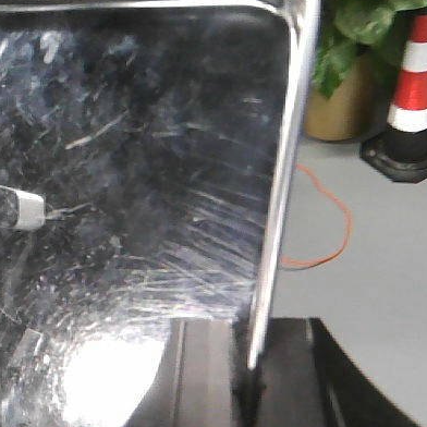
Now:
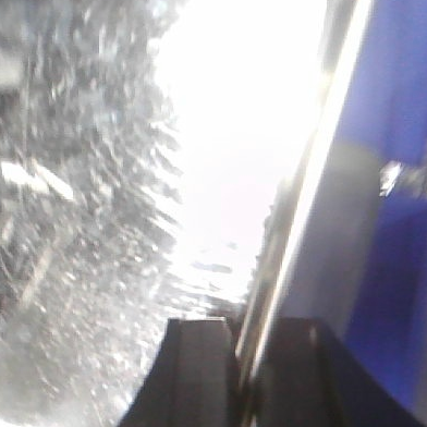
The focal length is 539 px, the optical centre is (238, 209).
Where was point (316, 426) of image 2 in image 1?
on the gripper
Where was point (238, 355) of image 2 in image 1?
moved
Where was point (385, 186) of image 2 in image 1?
[252, 351]
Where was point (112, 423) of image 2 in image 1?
out of view
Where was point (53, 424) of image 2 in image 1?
out of view
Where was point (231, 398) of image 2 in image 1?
on the gripper
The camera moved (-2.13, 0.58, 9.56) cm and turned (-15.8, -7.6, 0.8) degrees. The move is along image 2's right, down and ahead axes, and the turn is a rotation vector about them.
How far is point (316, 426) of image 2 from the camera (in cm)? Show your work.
Match in image 1: it moves with the camera, so can't triangulate
Estimated depth ≈ 8.1 cm
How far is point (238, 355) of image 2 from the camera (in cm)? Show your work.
Match in image 1: it moved, so can't triangulate
Estimated depth ≈ 10.3 cm
